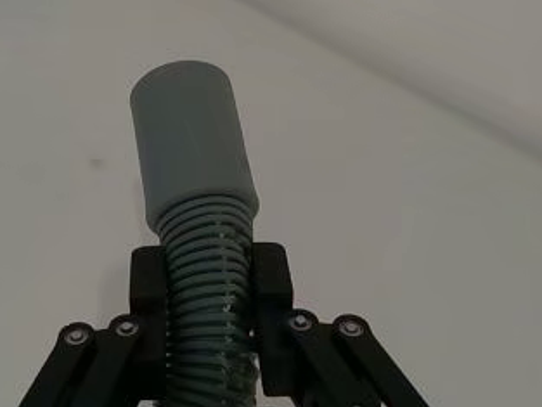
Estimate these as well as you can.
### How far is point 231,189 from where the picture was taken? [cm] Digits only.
17.7

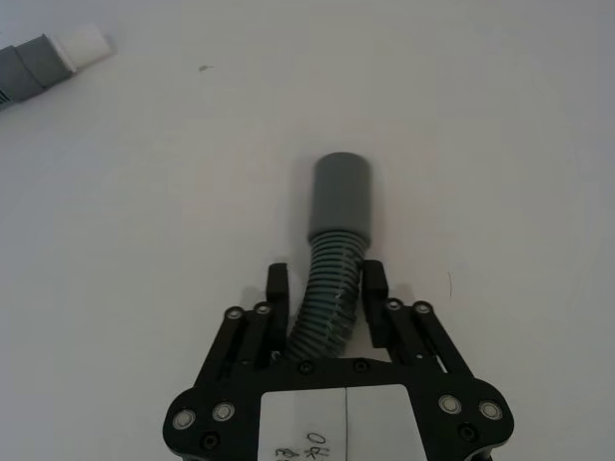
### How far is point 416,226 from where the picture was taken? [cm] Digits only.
19.2

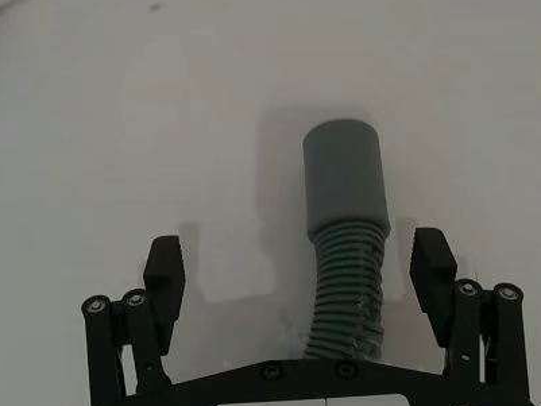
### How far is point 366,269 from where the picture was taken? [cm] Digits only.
16.7

